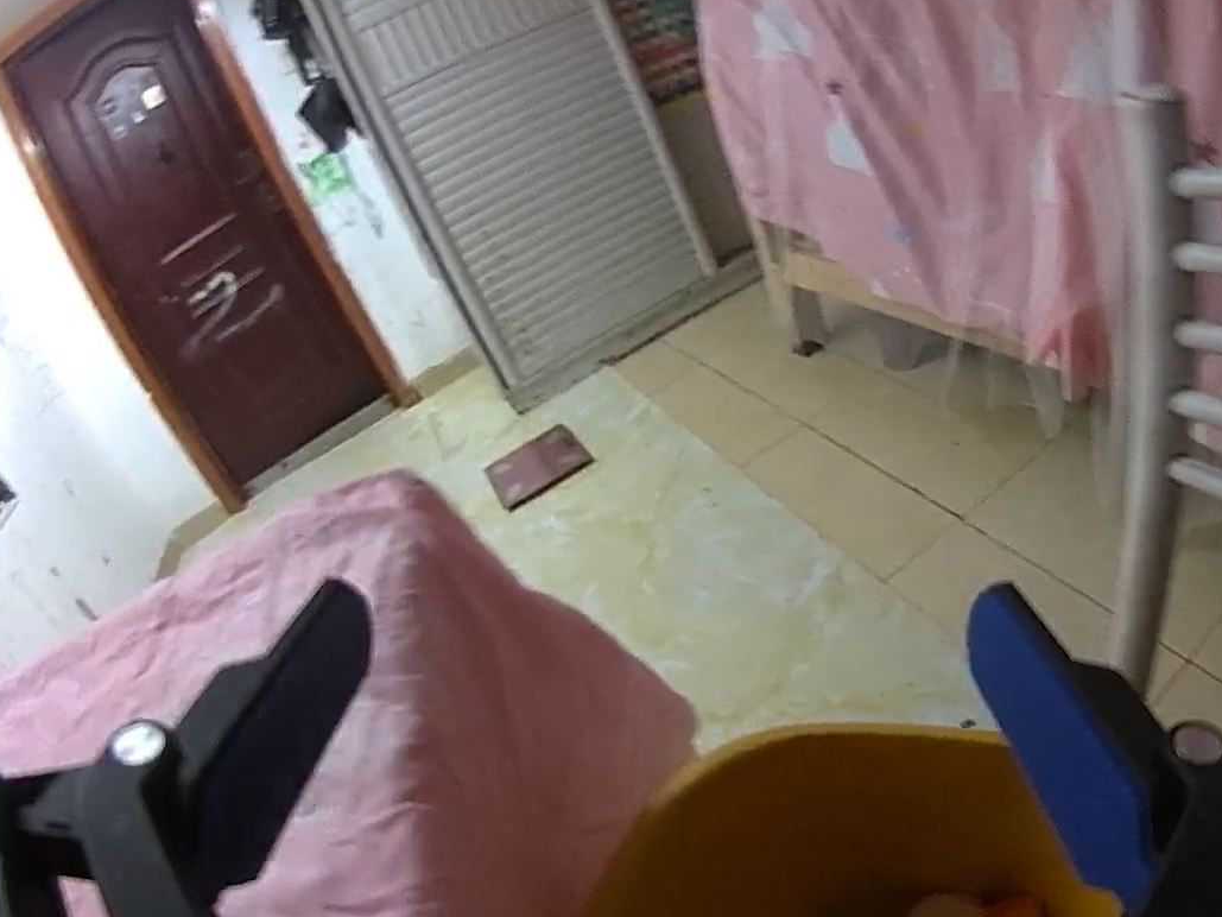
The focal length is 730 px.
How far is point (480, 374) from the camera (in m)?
2.62
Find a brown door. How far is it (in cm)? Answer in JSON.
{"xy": [194, 216], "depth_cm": 220.6}
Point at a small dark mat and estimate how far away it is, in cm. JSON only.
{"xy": [540, 468], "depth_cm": 189.5}
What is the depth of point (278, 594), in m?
0.34
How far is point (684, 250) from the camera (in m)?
2.29
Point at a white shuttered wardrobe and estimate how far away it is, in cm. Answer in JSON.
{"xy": [491, 97], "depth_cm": 188.8}
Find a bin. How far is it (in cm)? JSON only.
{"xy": [716, 893], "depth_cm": 30.4}
